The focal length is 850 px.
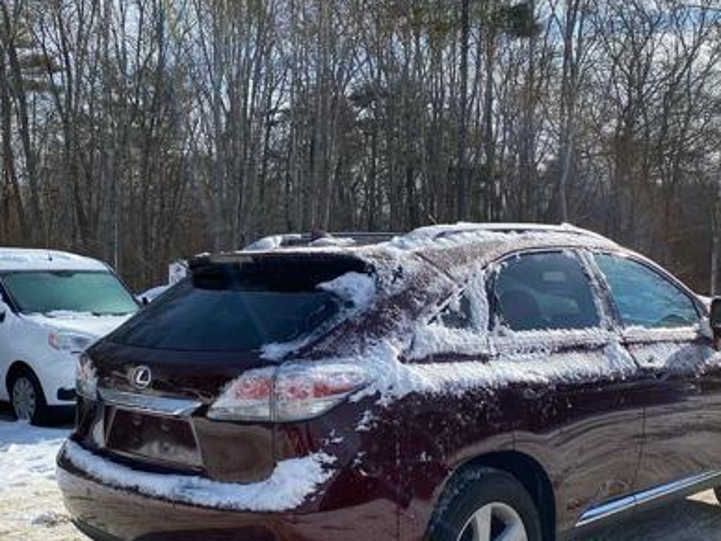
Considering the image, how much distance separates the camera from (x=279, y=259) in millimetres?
3611

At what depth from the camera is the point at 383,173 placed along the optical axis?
2906 centimetres

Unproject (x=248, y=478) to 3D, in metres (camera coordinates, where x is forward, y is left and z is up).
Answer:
(2.98, 0.40, -0.74)

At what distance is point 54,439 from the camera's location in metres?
7.75

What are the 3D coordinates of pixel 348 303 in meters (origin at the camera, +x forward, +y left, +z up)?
(3.27, 0.05, -0.13)

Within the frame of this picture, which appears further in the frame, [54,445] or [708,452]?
[54,445]

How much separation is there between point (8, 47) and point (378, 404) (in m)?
23.4

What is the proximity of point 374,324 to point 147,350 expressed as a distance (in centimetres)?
96

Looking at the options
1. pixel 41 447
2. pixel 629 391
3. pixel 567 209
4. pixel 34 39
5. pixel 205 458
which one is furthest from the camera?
pixel 567 209

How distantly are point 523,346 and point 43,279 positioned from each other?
7.40m

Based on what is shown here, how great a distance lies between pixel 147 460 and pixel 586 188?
2875 centimetres

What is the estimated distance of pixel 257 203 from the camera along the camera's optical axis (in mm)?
24663

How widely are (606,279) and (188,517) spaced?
2.45m

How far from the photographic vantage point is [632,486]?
13.3 feet

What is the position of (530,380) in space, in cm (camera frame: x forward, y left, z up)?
(352, -71, -46)

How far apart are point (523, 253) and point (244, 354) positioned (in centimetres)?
149

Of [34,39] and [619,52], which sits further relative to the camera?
[619,52]

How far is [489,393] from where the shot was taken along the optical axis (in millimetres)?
3330

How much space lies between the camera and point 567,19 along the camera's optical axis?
25.9 meters

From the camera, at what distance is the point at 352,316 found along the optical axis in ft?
10.5

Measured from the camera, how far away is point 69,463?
11.9 feet

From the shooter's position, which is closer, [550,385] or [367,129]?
[550,385]

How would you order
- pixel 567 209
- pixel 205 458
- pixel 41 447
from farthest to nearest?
pixel 567 209 → pixel 41 447 → pixel 205 458
